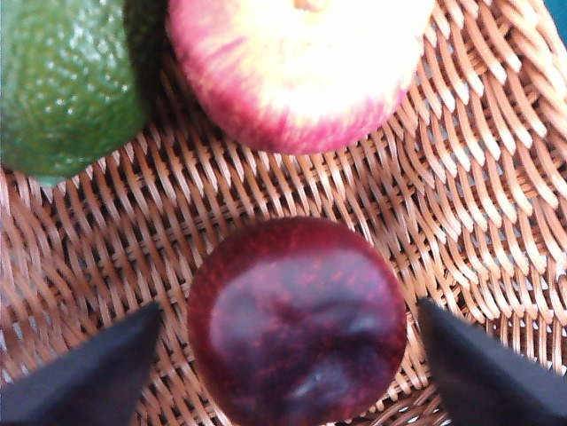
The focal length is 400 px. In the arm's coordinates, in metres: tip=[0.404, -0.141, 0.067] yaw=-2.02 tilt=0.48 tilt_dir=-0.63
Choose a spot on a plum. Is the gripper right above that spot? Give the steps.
Plum: pixel (297, 320)
Where the gripper would land: (293, 310)
Offset right in the image ≈ -0.003 m
Offset up in the image ≈ 0.001 m
Image right, in the arm's axes = (cos(yaw), sin(yaw)) = (cos(-2.02), sin(-2.02)) = (-0.434, -0.901)
Image up, in the arm's axes = (-sin(yaw), cos(yaw)) = (0.901, -0.434)
Move = offset right × image right + offset up × image up = -0.003 × (-0.434, -0.901) + 0.001 × (0.901, -0.434) = (0.002, 0.002) m
Goal = tip + move = (0.404, -0.141) + (0.002, 0.002) = (0.406, -0.139) m
Distance to move = √(0.002² + 0.002²) = 0.003 m
Lined up (within 0.02 m)? 0.003 < 0.02, so yes
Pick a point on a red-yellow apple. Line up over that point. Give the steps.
Red-yellow apple: pixel (300, 67)
Where the gripper would land: (293, 310)
Offset right in the image ≈ -0.002 m
Offset up in the image ≈ 0.059 m
Image right, in the arm's axes = (cos(yaw), sin(yaw)) = (cos(-2.02), sin(-2.02)) = (-0.434, -0.901)
Image up, in the arm's axes = (-sin(yaw), cos(yaw)) = (0.901, -0.434)
Move = offset right × image right + offset up × image up = -0.002 × (-0.434, -0.901) + 0.059 × (0.901, -0.434) = (0.054, -0.024) m
Goal = tip + move = (0.404, -0.141) + (0.054, -0.024) = (0.458, -0.165) m
Distance to move = √(0.054² + (-0.024)²) = 0.059 m
Lined up to begin with (within 0.02 m)? 0.059 ≥ 0.02, so no
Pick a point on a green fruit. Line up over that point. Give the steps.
Green fruit: pixel (63, 80)
Where the gripper would land: (293, 310)
Offset right in the image ≈ -0.060 m
Offset up in the image ≈ 0.060 m
Image right, in the arm's axes = (cos(yaw), sin(yaw)) = (cos(-2.02), sin(-2.02)) = (-0.434, -0.901)
Image up, in the arm's axes = (-sin(yaw), cos(yaw)) = (0.901, -0.434)
Move = offset right × image right + offset up × image up = -0.060 × (-0.434, -0.901) + 0.060 × (0.901, -0.434) = (0.080, 0.028) m
Goal = tip + move = (0.404, -0.141) + (0.080, 0.028) = (0.484, -0.113) m
Distance to move = √(0.080² + 0.028²) = 0.085 m
Lined up to begin with (within 0.02 m)? 0.085 ≥ 0.02, so no
